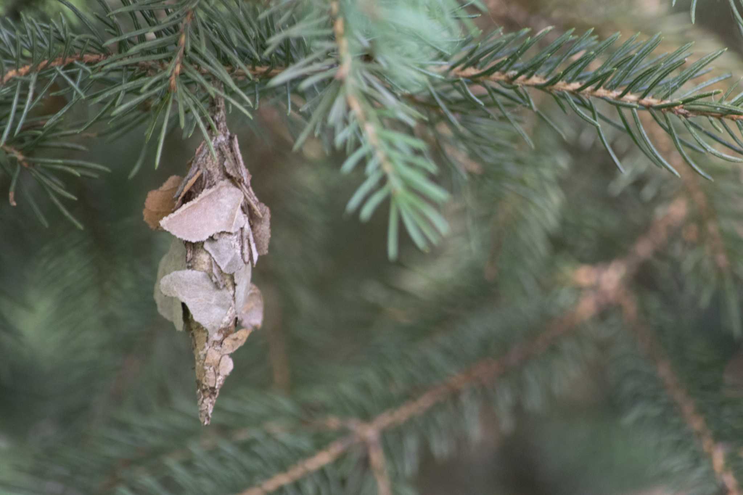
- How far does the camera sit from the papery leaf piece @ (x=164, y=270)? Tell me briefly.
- About 156 mm.
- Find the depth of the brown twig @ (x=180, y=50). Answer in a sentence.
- Its depth is about 152 mm.
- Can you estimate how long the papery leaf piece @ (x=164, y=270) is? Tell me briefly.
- 17 mm, roughly.
